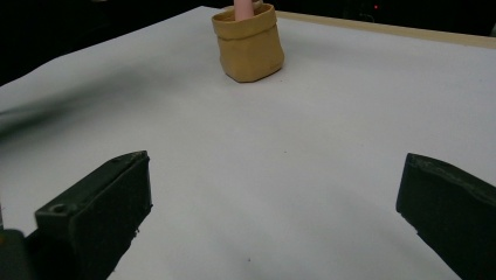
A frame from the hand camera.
### What's the depth to the pouch @ (x=252, y=43)?
That's 11.7 inches.

### Depth estimate for the point at (x=397, y=246), please.
About 5.8 inches from the camera.

### The point at (x=213, y=171) — depth?
I'd say 8.7 inches.

### what depth is the point at (x=181, y=214) at
Approximately 7.5 inches.

### Compute the norm of the vector from the pouch @ (x=252, y=43) to the point at (x=327, y=53).
I get 4.6 inches.

### please estimate depth for the point at (x=456, y=263)
The depth is 2.7 inches.

